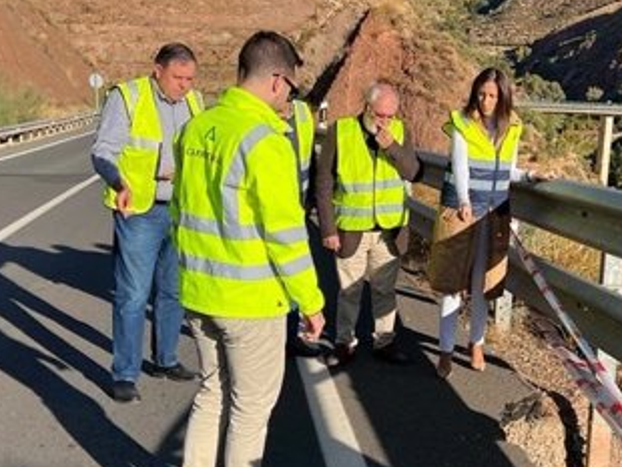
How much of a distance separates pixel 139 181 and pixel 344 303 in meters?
1.53

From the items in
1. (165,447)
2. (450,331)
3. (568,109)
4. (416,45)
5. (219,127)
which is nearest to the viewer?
(219,127)

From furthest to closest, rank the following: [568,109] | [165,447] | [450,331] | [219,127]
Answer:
[568,109], [450,331], [165,447], [219,127]

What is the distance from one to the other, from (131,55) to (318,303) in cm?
7045

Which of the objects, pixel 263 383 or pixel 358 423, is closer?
pixel 263 383

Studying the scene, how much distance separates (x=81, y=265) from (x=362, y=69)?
9.42 meters

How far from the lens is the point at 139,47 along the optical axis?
73.1 metres

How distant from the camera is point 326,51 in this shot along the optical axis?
22.4 metres

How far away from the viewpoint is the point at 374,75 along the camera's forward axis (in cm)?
1920

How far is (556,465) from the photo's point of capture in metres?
5.09

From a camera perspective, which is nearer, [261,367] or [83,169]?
[261,367]

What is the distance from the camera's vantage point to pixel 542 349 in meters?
7.10

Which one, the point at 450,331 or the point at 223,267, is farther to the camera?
the point at 450,331

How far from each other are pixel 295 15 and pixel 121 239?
231ft

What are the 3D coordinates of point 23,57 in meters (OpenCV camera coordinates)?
(-12.63, -7.74, 50.71)

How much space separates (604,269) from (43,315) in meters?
4.74

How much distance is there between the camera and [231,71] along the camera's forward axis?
232 feet

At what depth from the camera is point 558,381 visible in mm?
6404

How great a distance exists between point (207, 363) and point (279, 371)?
295 millimetres

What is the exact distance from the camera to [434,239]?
22.1 ft

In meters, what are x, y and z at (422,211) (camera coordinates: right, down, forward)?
(0.93, -0.18, 9.10)

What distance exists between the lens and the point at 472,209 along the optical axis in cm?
663

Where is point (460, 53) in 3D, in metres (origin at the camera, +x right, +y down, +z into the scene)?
(3.22, -3.87, 23.62)
